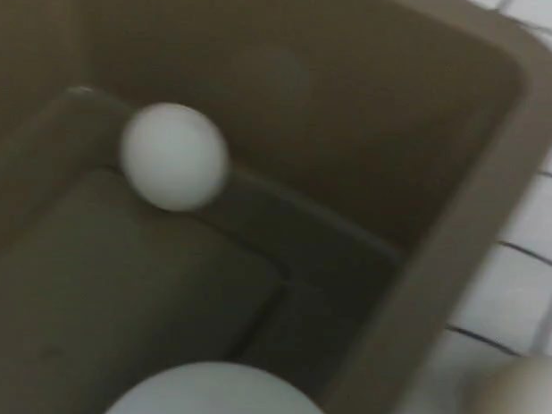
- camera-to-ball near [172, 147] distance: 31 centimeters
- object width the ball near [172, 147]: 4 centimeters
